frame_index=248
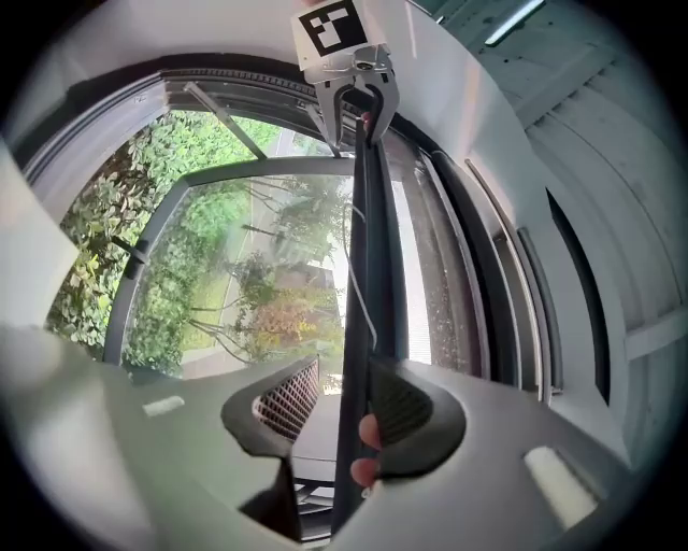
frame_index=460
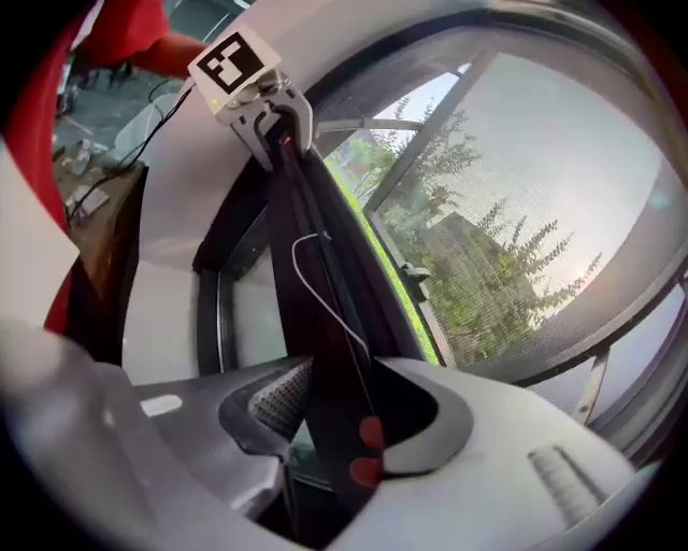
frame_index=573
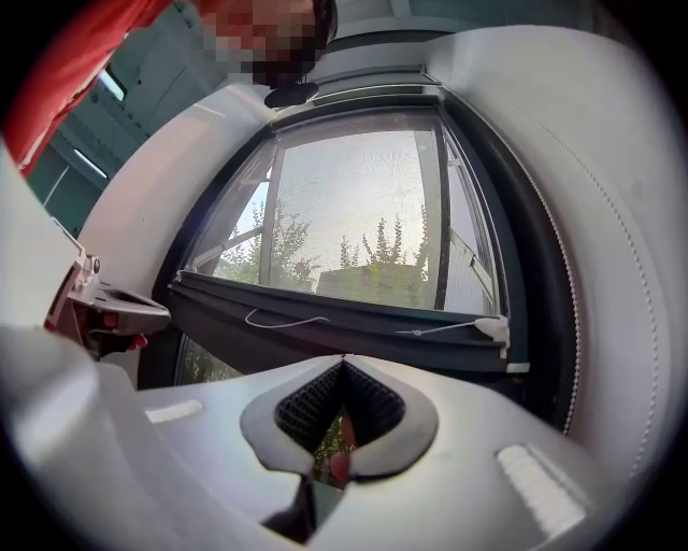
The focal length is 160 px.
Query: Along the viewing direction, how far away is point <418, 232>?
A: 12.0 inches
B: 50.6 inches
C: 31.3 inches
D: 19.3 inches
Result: D
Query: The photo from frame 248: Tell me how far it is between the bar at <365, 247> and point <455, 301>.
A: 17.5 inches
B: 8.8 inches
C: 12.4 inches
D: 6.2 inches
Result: D
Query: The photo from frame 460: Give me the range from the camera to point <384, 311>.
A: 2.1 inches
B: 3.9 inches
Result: B
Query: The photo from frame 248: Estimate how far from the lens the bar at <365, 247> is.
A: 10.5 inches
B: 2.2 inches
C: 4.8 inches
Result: C
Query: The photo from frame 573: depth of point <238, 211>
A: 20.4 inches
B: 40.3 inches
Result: A
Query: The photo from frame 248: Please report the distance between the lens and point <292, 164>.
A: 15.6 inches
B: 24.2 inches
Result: A
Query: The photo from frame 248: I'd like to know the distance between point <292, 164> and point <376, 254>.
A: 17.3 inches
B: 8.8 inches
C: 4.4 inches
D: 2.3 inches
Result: A
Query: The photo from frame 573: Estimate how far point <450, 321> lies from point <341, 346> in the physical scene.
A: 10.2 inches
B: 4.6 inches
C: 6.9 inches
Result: B
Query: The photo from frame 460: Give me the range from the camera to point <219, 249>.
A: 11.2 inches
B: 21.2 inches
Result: B
